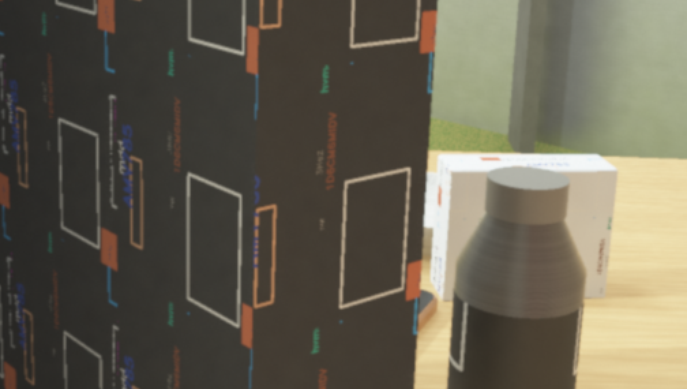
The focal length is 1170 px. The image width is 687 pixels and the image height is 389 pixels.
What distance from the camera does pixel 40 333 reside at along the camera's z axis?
1.280 feet

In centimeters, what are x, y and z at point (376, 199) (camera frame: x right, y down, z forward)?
(0.9, 0.1, 31.3)

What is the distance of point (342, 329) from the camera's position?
317mm

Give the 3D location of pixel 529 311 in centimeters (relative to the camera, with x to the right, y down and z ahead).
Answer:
(6.6, 4.1, 42.1)

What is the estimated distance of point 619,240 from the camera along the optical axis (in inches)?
27.90

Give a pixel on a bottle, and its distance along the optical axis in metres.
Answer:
[515, 330], 0.423 metres

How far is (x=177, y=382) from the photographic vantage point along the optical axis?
32.7cm

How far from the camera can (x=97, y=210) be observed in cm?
34.6

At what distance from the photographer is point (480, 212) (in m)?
0.594

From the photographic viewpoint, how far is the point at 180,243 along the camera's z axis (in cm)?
31.4

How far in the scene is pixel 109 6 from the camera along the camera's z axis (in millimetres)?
321
